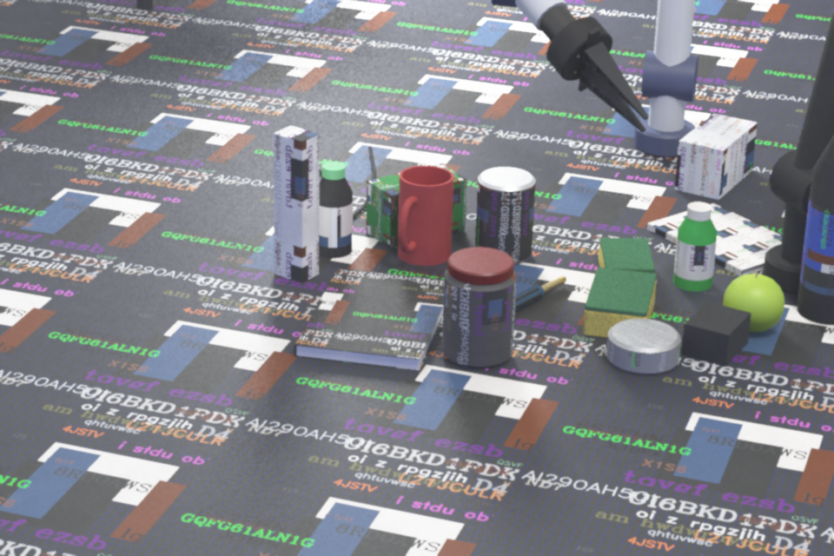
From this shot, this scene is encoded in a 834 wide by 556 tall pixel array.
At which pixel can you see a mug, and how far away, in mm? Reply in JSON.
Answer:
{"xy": [425, 215], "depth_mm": 2636}

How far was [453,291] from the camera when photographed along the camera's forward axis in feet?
7.805

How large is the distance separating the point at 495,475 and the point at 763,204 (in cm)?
84.6

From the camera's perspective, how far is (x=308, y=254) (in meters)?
2.603

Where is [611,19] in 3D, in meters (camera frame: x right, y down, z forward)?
(0.337, -0.448, 3.600)

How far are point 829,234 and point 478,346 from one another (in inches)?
17.87

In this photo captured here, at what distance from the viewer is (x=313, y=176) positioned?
8.418ft

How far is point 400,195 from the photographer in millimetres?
2648

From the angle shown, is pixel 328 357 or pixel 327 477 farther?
pixel 328 357

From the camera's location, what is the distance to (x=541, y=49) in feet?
11.316

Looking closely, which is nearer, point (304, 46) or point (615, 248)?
point (615, 248)

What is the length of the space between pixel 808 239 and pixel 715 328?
0.188 metres

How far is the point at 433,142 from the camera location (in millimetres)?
3057

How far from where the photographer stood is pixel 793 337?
2.506m

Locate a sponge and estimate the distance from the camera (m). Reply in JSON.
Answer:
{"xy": [618, 299], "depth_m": 2.498}

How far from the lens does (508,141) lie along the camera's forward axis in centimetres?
306.8

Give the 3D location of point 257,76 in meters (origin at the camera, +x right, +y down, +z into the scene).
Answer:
(-0.253, -0.321, 3.296)

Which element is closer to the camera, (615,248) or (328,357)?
(328,357)

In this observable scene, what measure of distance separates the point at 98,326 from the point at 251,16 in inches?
47.18
